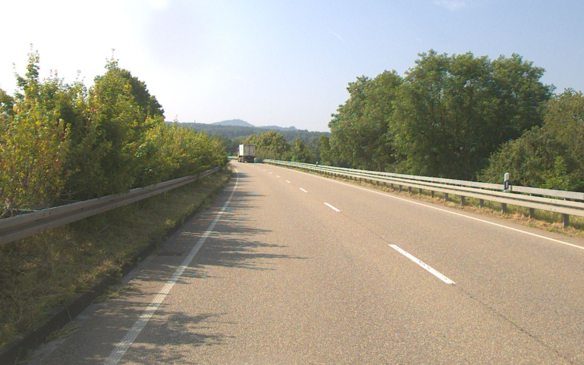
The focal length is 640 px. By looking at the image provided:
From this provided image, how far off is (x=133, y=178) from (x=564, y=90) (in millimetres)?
64555

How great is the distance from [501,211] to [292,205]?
6.99 m

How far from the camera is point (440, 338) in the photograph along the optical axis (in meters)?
5.77

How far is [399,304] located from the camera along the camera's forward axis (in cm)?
718

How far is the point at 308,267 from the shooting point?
9.57 metres

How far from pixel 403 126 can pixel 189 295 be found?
67.2 metres

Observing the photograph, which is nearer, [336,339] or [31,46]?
[336,339]

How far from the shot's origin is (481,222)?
17044 mm

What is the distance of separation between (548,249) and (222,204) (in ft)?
42.4

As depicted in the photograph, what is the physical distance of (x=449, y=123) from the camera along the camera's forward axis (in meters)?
79.7

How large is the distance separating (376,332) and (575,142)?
59.7m

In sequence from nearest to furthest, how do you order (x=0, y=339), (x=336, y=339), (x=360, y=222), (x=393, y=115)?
(x=0, y=339) → (x=336, y=339) → (x=360, y=222) → (x=393, y=115)

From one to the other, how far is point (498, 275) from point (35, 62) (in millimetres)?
7821

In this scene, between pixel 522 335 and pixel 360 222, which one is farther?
pixel 360 222

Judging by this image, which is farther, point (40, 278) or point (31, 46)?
point (31, 46)

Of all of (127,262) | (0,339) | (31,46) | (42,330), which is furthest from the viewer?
(31,46)

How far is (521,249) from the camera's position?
11908 mm

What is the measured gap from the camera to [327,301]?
7.20 meters

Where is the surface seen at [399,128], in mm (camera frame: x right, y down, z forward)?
(12339, -5936, 73649)

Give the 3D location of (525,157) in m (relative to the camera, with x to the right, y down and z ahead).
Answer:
(19.22, -2.00, 52.97)

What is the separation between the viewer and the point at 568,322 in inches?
253

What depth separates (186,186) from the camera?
2444cm

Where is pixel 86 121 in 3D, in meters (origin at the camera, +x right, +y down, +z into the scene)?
(-3.44, -0.97, 10.59)
